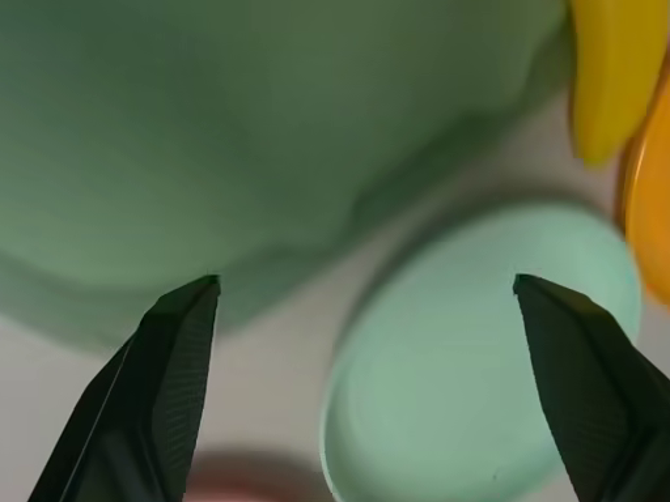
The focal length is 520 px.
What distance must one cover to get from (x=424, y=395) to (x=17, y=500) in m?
0.18

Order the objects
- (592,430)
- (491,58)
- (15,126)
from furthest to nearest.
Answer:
1. (491,58)
2. (15,126)
3. (592,430)

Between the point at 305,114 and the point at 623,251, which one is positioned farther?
the point at 623,251

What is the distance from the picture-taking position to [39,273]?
0.18 m

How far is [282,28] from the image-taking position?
0.18 meters

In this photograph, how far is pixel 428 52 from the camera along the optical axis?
197 millimetres

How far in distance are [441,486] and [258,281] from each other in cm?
16.5

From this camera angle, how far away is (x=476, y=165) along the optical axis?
22.3 centimetres

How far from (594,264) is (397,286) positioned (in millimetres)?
111

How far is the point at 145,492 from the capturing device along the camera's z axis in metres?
0.08

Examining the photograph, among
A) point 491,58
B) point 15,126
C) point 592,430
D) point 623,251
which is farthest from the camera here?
point 623,251

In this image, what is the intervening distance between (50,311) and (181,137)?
0.08 meters

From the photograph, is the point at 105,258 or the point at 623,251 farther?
the point at 623,251

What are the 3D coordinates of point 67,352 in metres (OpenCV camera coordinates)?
(-0.101, 0.038, 0.191)

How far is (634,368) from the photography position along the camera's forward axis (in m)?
0.09

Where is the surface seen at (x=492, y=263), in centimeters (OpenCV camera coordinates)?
(7.3, 0.6, 24.2)

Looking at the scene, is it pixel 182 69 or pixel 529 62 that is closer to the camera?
pixel 182 69

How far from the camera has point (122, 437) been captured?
0.08m

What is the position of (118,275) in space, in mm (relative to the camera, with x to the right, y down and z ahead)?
(-79, 9, 186)

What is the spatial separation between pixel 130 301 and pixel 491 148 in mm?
160

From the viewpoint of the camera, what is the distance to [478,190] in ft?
0.75

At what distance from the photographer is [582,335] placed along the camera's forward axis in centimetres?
9.6

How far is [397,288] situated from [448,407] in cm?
7.7
